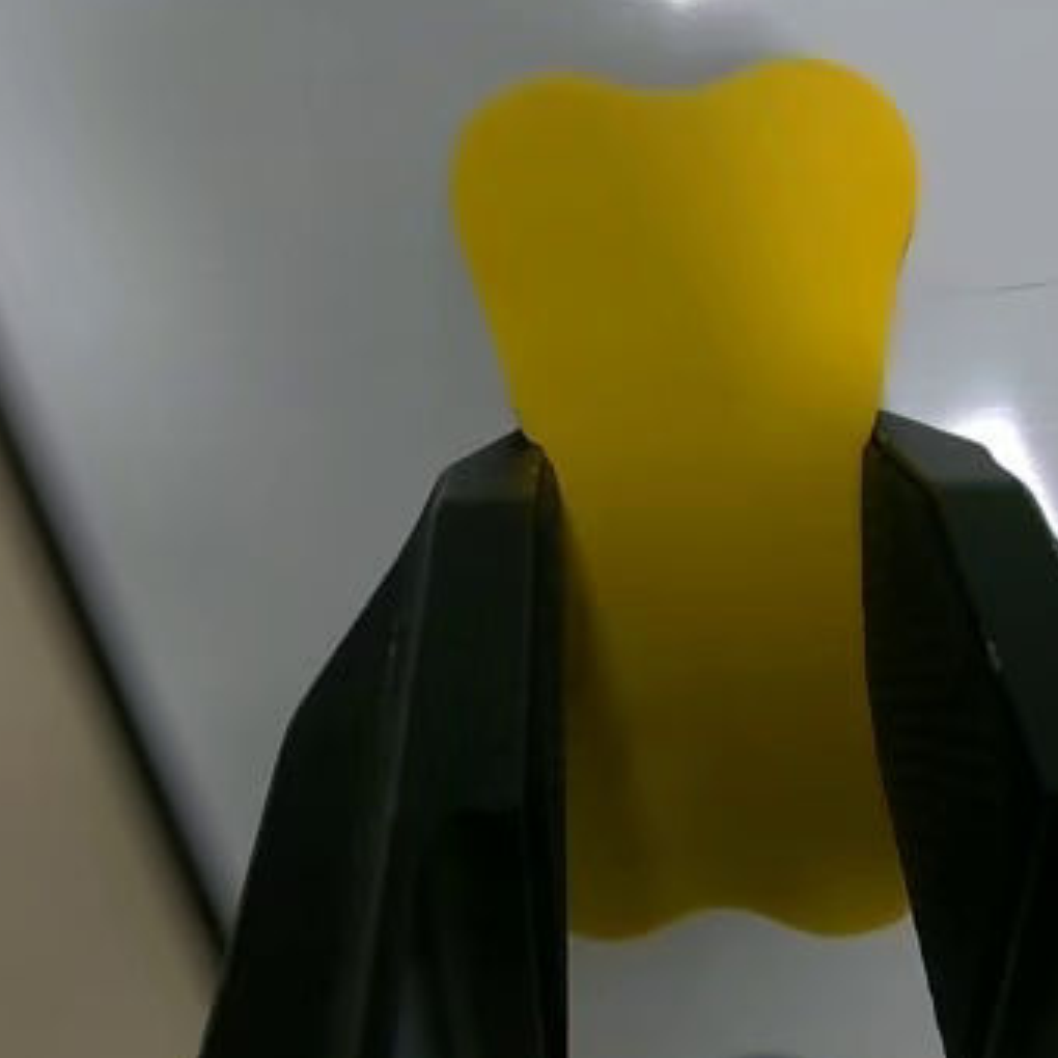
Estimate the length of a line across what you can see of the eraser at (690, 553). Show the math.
Actual size ≈ 6.0 cm
Edge pixels: (684, 90), (695, 914)
Size in pixels = √((695 - 684)² + (914 - 90)²) = 824 px
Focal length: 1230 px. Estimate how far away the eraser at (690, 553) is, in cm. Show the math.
Distance = focal length · actual size / size in pixels = 1230 · 6.0 / 824 = 9.0 cm
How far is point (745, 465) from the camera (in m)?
0.089
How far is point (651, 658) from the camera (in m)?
0.089
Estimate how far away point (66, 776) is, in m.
0.111
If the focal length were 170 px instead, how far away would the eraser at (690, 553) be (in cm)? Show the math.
Distance = focal length · actual size / size in pixels = 170 · 6.0 / 824 = 1.2 cm
